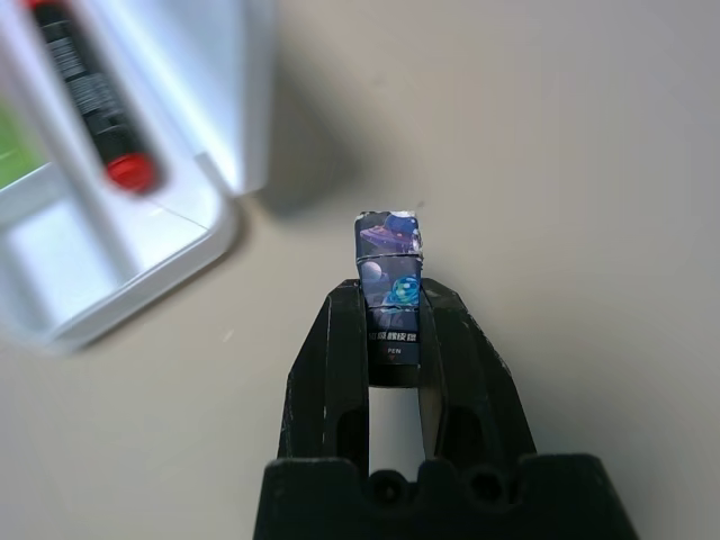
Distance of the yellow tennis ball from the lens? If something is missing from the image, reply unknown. unknown
Depth of the small dark eraser from the viewer? If something is missing from the image, reply unknown. 122 mm
